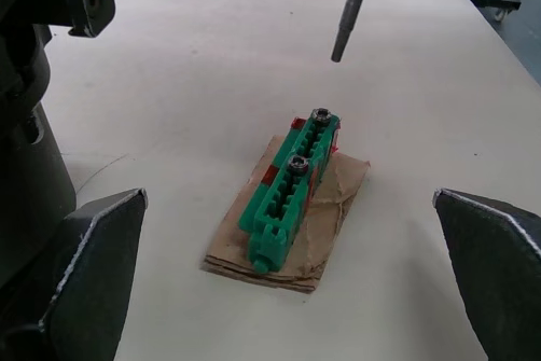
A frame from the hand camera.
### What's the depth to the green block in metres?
Somewhere near 0.094 m.

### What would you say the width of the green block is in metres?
It's about 0.013 m across.

